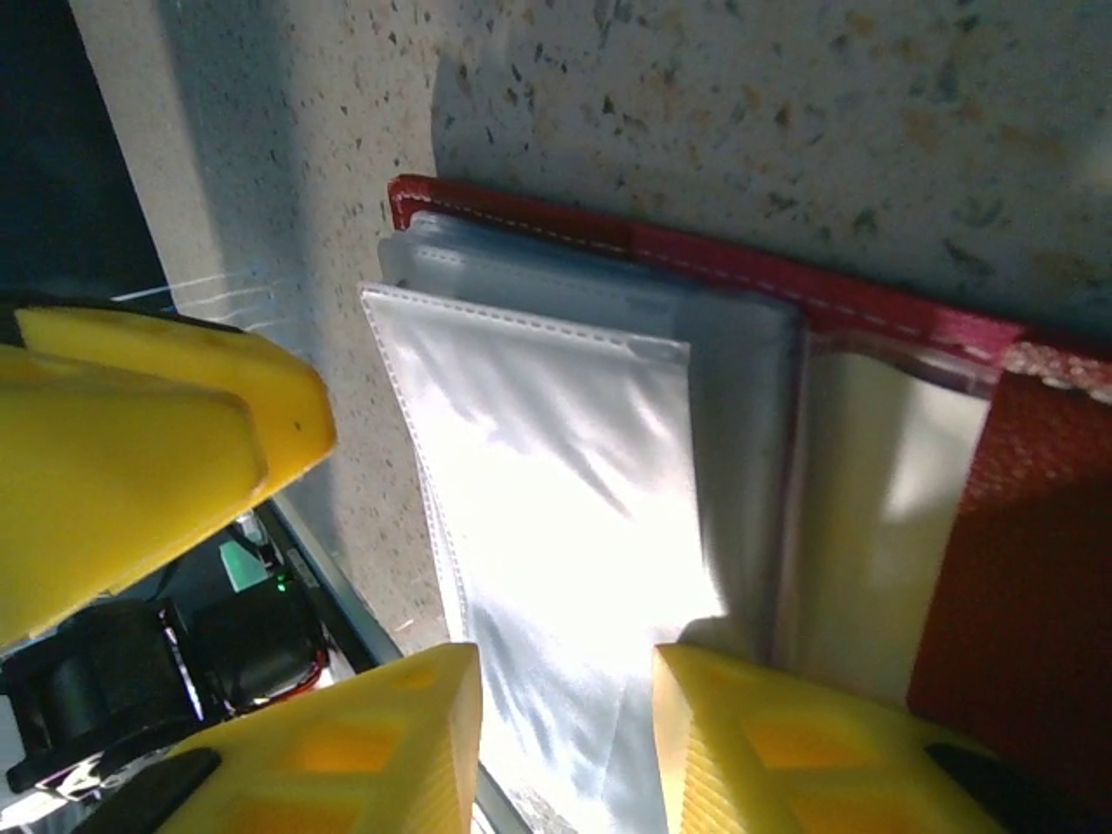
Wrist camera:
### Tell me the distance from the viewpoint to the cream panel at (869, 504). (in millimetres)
The depth is 64 mm.

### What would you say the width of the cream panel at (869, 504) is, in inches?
Close to 0.6 in.

